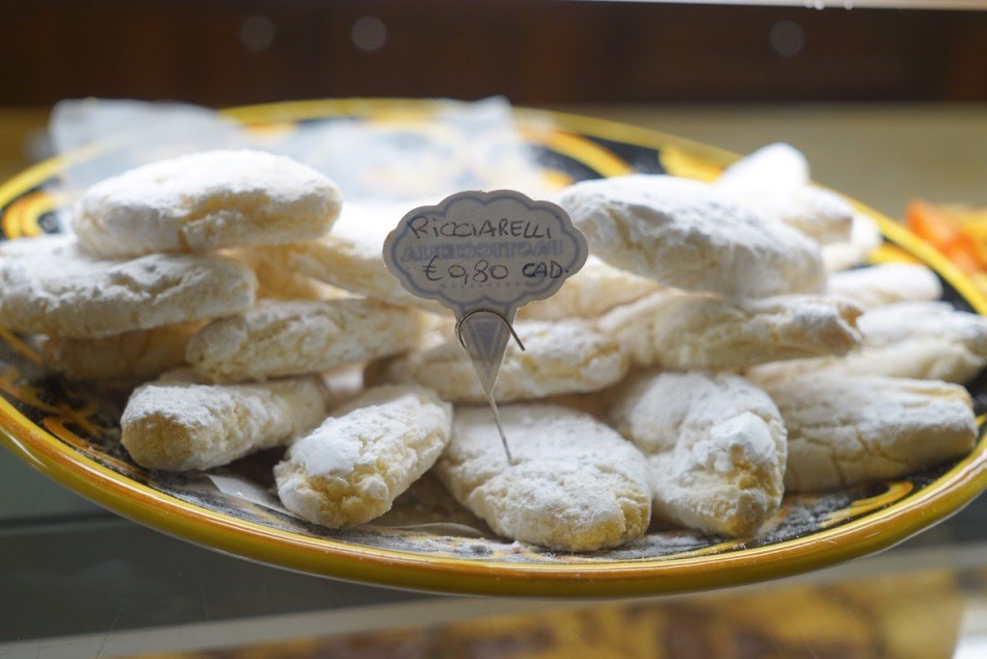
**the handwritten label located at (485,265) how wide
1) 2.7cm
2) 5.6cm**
2) 5.6cm

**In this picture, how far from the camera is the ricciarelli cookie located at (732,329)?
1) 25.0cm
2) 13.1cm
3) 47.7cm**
3) 47.7cm

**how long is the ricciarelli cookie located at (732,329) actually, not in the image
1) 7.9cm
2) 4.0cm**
1) 7.9cm

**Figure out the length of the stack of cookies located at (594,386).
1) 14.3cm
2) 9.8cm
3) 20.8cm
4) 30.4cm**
4) 30.4cm

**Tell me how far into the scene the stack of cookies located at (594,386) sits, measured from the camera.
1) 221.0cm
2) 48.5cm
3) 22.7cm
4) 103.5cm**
2) 48.5cm

